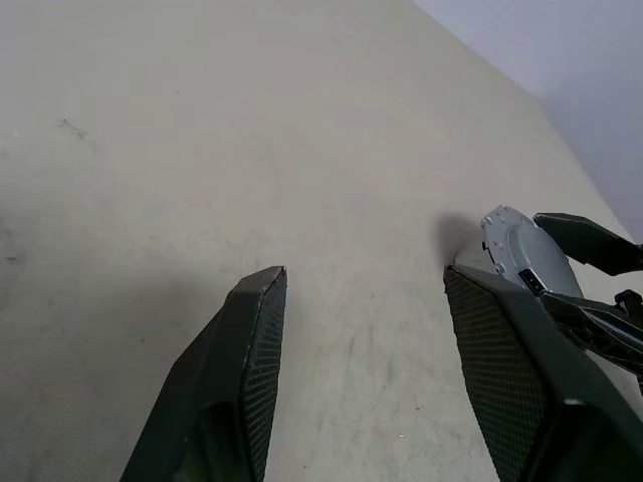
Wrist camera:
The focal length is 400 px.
- Tell me the distance from the camera to the point at <69, 212>. A rough figure will do. Spell it out.
- one hundred eleven millimetres
- What is the depth value of the point at <125, 139>? A rough figure will do. Spell it out.
- one hundred thirty-three millimetres
- How much more distant from the viewpoint is the point at <462, 249> than the point at <106, 417>? A rough figure will do. Spell it out.
- one hundred thirty millimetres
- Which one is more distant from the lens: the point at <498, 327> or the point at <369, 205>?
- the point at <369, 205>
